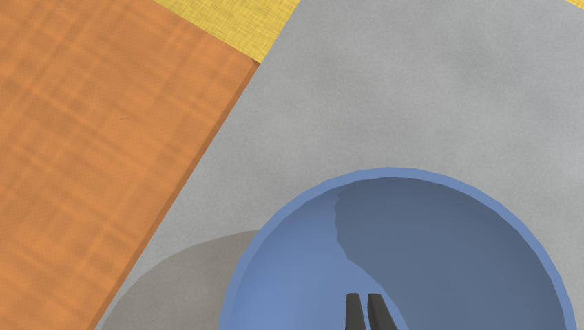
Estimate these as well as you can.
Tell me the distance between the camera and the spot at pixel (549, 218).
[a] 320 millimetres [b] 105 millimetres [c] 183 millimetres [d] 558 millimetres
c
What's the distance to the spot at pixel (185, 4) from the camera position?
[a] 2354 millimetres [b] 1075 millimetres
b
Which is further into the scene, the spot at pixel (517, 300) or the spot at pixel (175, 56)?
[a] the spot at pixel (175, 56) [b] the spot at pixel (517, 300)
a
